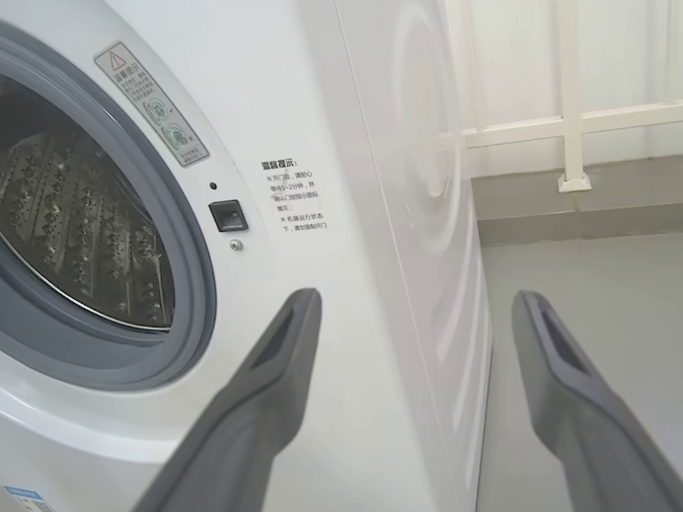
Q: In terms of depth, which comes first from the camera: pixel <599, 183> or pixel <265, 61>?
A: Pixel <265, 61>.
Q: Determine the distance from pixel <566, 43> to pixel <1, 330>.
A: 105.7 centimetres.
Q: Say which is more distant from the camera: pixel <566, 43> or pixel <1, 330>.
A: Pixel <566, 43>.
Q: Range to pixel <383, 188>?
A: 33.1 centimetres.
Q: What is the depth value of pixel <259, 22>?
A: 25.1 centimetres.
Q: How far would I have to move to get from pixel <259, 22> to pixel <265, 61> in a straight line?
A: 1.9 centimetres.
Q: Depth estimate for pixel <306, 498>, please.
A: 46.5 centimetres.
